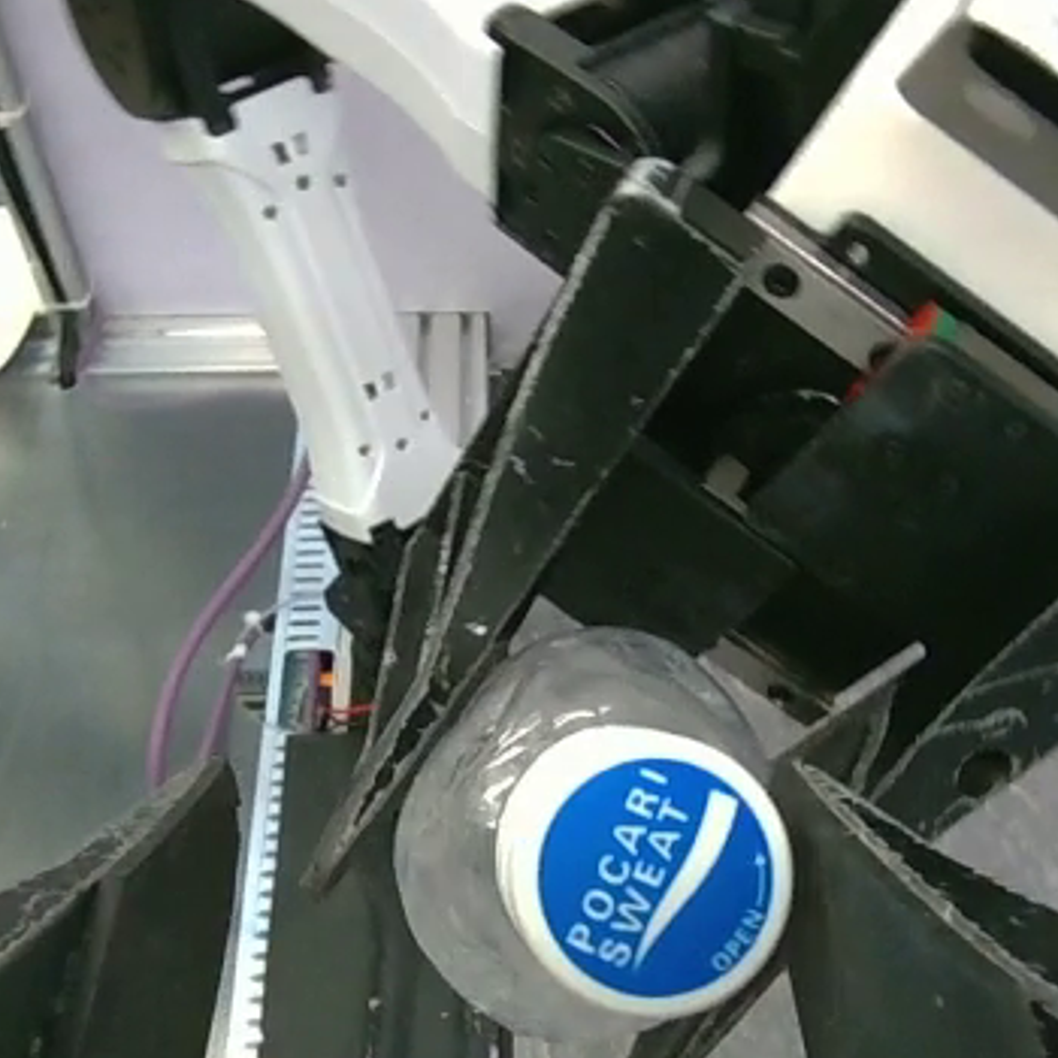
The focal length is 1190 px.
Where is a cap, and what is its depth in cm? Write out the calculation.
Position in the image: (642, 844)
Edges: (537, 759), (753, 975)
Apparent span = sqrt((753 - 537)**2 + (975 - 759)**2) = 305 px
Actual span ~ 3.2 cm
Depth = focal length * actual span / apparent span = 1190 * 3.2 / 305 = 12.5 cm
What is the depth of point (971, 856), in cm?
62.1
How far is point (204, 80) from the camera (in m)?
0.433
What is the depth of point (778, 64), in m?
0.239
